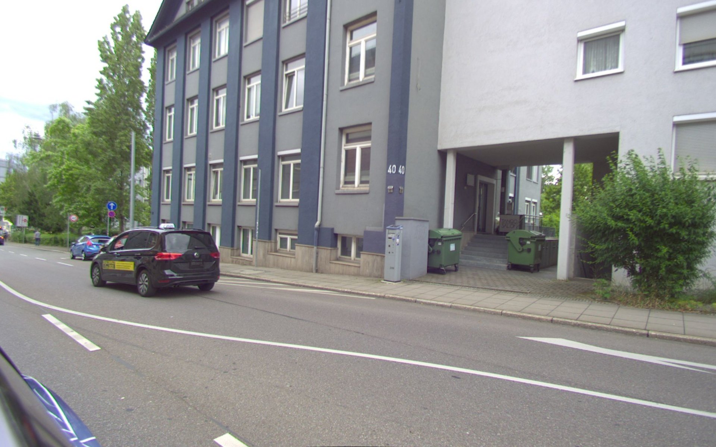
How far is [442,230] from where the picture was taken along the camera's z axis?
1218 cm

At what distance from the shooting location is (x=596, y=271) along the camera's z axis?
14.9 metres

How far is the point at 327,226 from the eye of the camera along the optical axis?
1399cm

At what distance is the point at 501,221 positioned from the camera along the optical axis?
58.4 feet

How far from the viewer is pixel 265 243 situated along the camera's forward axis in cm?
1617

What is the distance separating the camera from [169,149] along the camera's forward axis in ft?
76.4

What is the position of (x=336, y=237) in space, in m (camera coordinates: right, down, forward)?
(-0.59, 0.57, 13.90)

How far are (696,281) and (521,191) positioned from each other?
26.2m

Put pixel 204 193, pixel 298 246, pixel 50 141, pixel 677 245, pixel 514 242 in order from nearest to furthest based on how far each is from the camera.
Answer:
1. pixel 677 245
2. pixel 514 242
3. pixel 298 246
4. pixel 204 193
5. pixel 50 141

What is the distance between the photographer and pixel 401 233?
1122 cm

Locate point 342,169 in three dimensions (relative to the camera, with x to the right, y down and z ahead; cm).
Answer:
(-36, -192, 1390)

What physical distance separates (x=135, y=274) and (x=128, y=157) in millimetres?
28260

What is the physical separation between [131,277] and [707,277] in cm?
1267

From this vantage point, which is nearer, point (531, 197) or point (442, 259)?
point (442, 259)

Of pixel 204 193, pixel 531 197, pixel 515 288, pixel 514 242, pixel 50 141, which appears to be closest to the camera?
pixel 515 288

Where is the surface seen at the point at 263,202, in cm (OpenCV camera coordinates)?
(-390, -83, 1634)

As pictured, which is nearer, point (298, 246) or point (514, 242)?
point (514, 242)

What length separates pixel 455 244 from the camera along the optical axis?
1240cm

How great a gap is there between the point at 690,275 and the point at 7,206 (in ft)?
301

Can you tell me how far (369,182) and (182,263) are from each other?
756cm

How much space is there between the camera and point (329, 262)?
1364cm

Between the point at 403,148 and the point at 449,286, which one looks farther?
the point at 403,148

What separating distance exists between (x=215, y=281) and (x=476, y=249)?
1064cm
